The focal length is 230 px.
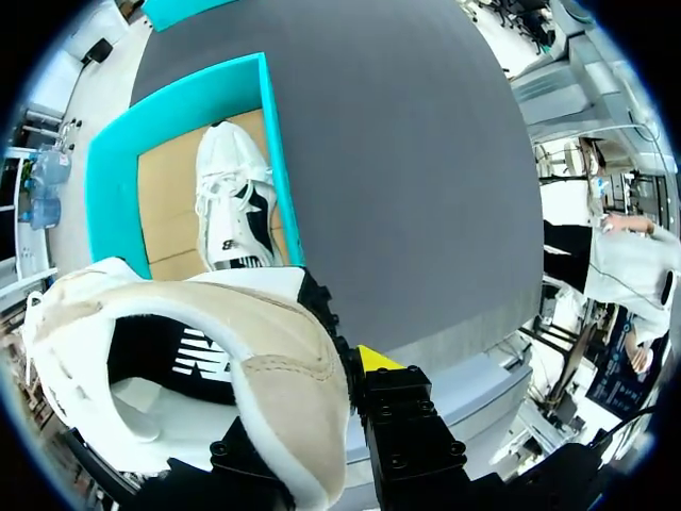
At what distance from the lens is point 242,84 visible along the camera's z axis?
0.212 m

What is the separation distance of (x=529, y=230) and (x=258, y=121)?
668 mm

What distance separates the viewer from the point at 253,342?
2.57 inches

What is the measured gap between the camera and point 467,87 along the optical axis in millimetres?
343

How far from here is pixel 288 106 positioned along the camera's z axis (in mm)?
304

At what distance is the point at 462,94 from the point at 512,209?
295 mm

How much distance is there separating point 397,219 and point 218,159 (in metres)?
0.290

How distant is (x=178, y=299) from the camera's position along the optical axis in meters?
0.067

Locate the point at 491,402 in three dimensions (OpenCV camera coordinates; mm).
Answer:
(549, 511, 551)

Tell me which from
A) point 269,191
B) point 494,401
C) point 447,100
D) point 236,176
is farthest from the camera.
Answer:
point 494,401

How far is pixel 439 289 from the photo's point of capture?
405 mm

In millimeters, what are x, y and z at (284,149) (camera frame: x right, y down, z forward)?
(-86, -176, 318)

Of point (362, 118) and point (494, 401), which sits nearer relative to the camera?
point (362, 118)

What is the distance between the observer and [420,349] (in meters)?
0.423

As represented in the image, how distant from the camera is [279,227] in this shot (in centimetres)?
33.1

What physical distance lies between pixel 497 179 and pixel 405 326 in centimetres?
38.6

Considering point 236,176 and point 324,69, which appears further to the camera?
point 324,69

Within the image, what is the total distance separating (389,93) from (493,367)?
1007 millimetres

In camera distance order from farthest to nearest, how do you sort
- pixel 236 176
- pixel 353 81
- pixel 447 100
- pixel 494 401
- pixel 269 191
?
1. pixel 494 401
2. pixel 447 100
3. pixel 353 81
4. pixel 269 191
5. pixel 236 176

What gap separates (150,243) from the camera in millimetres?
296

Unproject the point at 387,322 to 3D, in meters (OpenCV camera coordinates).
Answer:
(0.090, 0.112, 0.397)

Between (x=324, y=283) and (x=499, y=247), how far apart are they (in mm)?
402
